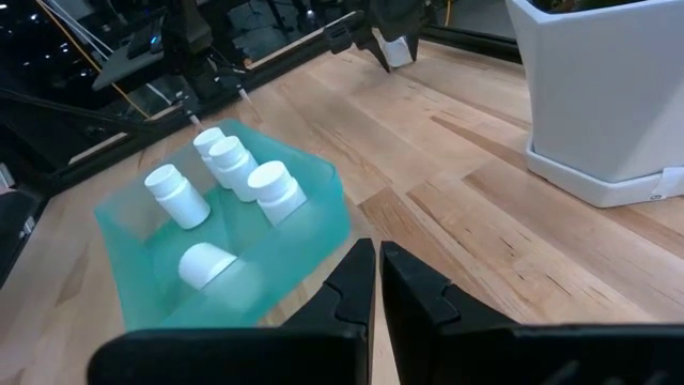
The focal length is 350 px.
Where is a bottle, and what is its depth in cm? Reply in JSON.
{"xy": [179, 198], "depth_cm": 37.9}
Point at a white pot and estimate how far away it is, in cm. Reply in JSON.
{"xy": [602, 54], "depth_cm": 18.2}
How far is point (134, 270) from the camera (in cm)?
31.8
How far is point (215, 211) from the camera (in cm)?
41.6
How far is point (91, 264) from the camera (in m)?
0.42
